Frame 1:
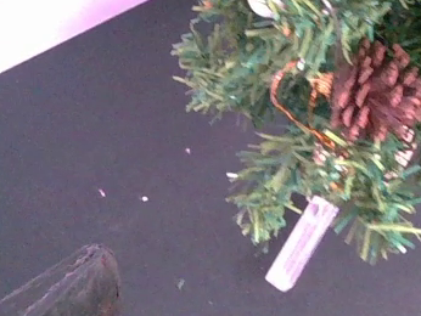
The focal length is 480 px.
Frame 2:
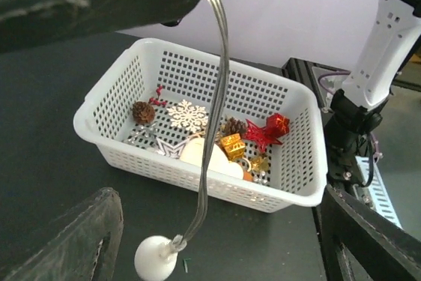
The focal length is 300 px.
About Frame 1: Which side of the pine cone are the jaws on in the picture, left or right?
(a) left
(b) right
(a)
